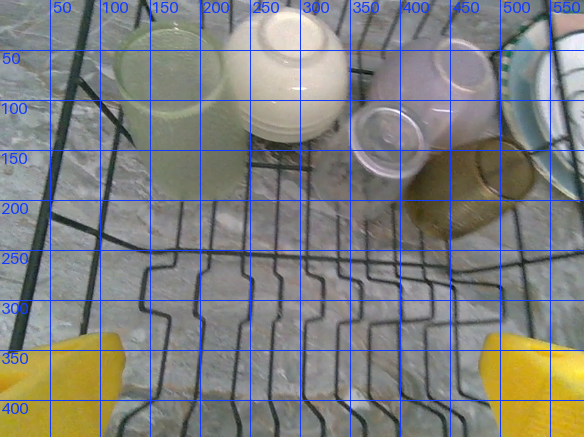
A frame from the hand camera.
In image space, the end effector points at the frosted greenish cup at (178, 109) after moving up.
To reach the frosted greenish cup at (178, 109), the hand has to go left.
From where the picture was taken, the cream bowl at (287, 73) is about 261 mm away.
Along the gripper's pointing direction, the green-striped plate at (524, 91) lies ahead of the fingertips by 337 mm.
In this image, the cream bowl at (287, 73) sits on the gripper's left.
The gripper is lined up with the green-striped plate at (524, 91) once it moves 240 mm to the right and 32 mm up.
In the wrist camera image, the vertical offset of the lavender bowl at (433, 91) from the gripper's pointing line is 42 mm up.
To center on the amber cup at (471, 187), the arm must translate right.
